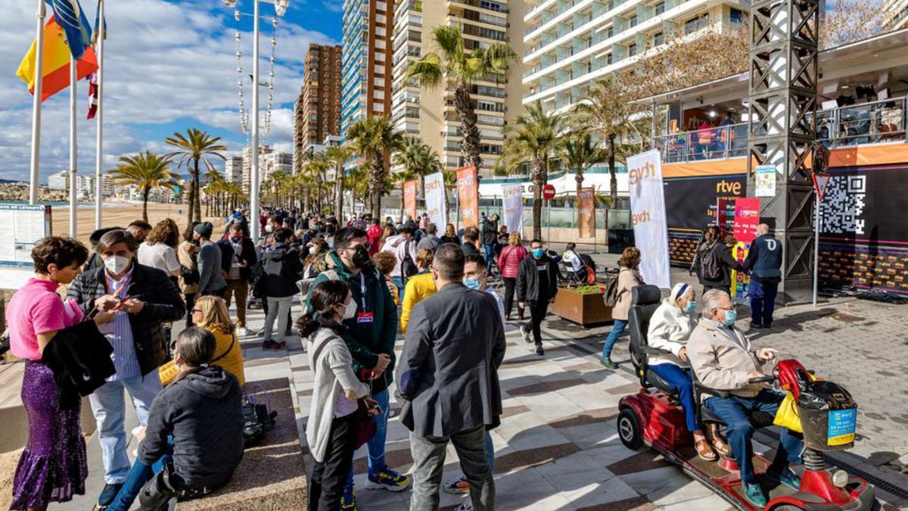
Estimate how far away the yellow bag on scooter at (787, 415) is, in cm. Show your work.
Edges: (789, 392), (789, 429)
Actual size ≈ 24.6 cm
Apparent size = 429 - 392 = 37 px
Focal length ≈ 520 px
Depth = focal length × actual size / apparent size = 520 × 24.6 / 37 = 345.7 cm
